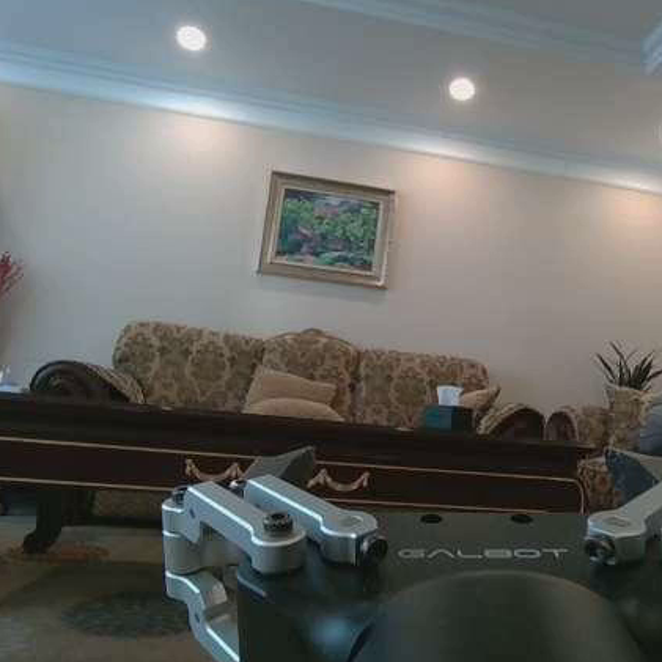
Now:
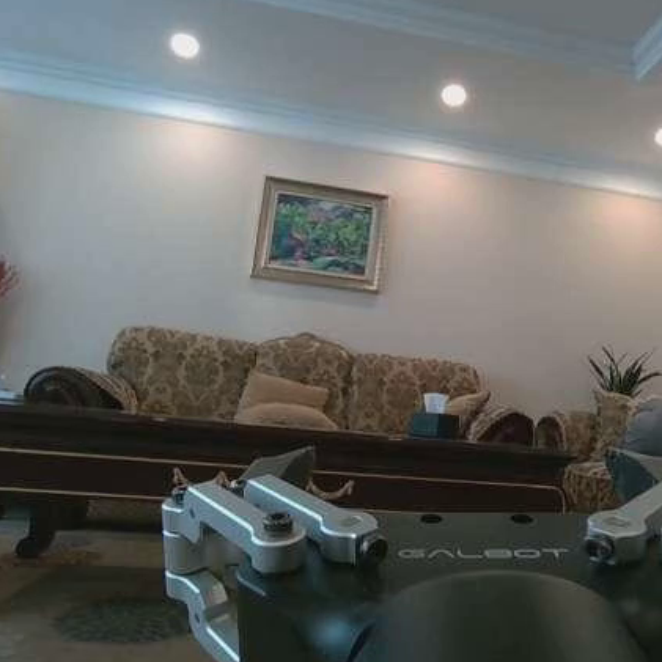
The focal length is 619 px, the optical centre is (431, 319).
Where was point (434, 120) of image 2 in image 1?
[442, 114]
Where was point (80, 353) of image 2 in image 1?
[86, 347]
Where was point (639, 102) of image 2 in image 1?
[648, 96]
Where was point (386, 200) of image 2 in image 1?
[392, 195]
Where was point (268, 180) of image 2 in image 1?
[274, 174]
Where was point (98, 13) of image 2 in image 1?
[104, 5]
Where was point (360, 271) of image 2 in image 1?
[367, 266]
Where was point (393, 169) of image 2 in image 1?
[400, 164]
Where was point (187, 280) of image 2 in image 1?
[193, 276]
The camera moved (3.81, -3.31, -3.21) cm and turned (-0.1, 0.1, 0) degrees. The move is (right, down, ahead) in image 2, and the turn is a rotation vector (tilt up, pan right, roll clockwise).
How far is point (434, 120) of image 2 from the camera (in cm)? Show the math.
In image 1: (442, 114)
Lens distortion: small
Corrected for the turn = (442, 114) rotated by (0.1, -0.1, 0) degrees = (441, 113)
Disparity in x = 441 − 434 = 7 px, too small to triangulate
Estimated depth ≈ 395.3 cm
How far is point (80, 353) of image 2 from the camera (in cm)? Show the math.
In image 1: (86, 347)
Lens distortion: small
Corrected for the turn = (86, 347) rotated by (0.1, -0.1, 0) degrees = (85, 346)
Disparity in y = 346 − 353 = -7 px, too small to triangulate
Estimated depth ≈ 341.1 cm
